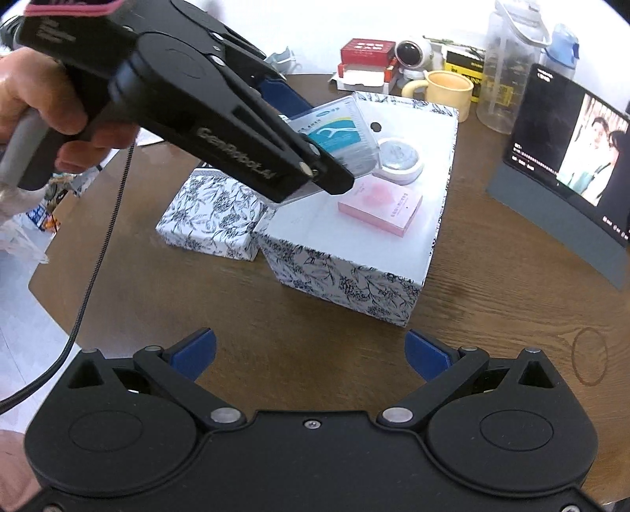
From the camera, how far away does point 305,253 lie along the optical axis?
23.1cm

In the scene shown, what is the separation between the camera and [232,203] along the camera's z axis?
1.119ft

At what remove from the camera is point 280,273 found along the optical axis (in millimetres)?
295

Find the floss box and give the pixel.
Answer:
(343,138)

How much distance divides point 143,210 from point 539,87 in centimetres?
65.2

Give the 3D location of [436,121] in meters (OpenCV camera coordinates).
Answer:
(0.140, -0.182, 0.295)

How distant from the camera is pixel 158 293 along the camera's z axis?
0.350 metres

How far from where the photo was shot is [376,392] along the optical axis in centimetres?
25.9

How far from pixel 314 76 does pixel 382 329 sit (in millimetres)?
591

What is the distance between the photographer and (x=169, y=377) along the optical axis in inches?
2.77

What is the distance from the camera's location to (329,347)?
0.288m

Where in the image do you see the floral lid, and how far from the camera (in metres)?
(212, 217), 0.337 metres

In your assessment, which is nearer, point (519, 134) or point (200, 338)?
point (200, 338)

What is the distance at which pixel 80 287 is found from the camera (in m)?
0.381

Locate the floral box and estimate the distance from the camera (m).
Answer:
[354,283], 0.239 m

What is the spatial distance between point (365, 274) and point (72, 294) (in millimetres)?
490

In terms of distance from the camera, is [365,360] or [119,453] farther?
[365,360]

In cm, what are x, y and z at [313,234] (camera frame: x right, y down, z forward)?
(-0.4, -3.1, 22.7)

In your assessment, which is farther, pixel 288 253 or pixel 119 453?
pixel 288 253

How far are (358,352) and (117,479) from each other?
0.262m
